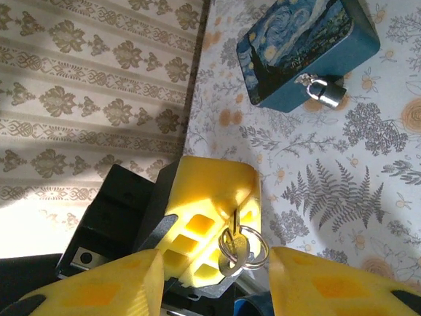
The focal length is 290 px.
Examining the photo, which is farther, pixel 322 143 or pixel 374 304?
pixel 322 143

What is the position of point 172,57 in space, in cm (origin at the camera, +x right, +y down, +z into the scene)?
(-10.2, -26.7, 75.2)

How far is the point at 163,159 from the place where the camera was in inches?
31.42

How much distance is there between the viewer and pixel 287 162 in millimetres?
465

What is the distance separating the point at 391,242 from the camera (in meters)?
0.331

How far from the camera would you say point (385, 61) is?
0.352 metres

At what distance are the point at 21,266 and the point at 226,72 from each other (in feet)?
1.730

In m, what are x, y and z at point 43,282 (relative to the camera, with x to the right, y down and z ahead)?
(-0.108, 0.081, 0.184)

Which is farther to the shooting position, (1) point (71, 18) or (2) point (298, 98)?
(1) point (71, 18)

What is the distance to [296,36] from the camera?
0.375 meters

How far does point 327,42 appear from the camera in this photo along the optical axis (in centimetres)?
33.6

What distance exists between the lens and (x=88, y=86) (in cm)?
65.3

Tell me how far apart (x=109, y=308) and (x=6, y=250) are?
2.396 ft

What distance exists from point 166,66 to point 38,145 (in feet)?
1.189

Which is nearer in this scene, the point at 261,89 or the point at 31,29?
the point at 261,89

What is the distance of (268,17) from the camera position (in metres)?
0.419

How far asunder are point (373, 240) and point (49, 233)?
66.6 centimetres
